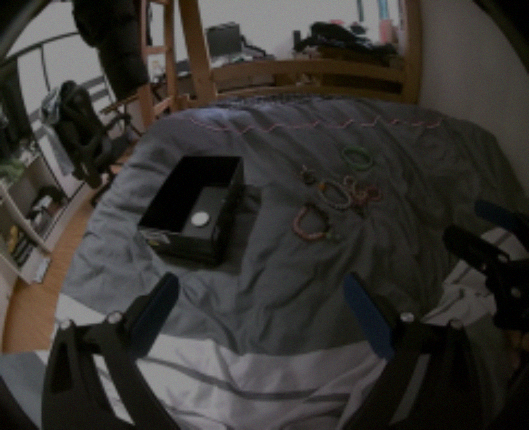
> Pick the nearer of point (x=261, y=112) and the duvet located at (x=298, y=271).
duvet located at (x=298, y=271)
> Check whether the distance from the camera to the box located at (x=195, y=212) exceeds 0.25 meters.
yes
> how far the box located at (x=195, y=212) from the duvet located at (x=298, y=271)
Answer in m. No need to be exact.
0.20
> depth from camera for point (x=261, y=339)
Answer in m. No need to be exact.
0.20
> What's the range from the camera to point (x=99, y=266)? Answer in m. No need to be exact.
0.23
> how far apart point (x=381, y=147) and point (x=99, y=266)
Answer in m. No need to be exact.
0.62
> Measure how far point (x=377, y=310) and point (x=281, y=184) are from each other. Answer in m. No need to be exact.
0.31
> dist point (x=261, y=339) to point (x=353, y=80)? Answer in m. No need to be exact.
1.12
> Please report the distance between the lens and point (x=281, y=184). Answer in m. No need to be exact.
0.36
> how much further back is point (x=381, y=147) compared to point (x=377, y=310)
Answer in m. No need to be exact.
0.35
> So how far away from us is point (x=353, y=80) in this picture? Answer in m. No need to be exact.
0.78
